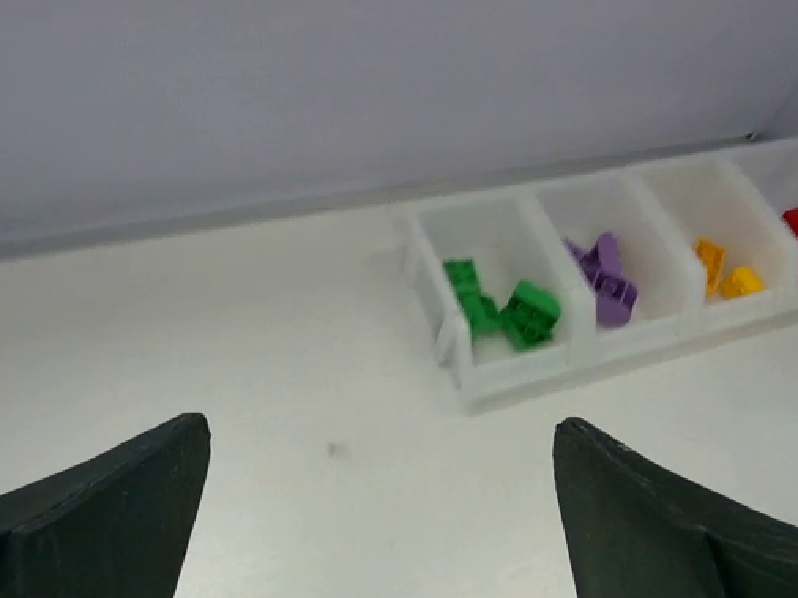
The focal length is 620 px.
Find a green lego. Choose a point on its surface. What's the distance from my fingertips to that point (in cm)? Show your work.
Where the fingertips would meet: pixel (376, 428), depth ~ 14.9 cm
Green lego: pixel (533, 310), depth ~ 55.3 cm
Forward = object depth - fingertip depth = 55.3 - 14.9 = 40.4 cm
Right of the fingertips ~ 12.6 cm
Down from the fingertips ~ -6.0 cm
Straight-line distance = sqrt(forward**2 + right**2 + down**2) = sqrt(40.4**2 + 12.6**2 + (-6.0)**2) = 42.7 cm
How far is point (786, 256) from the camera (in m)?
0.593
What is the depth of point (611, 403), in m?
0.570
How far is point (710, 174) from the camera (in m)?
0.650
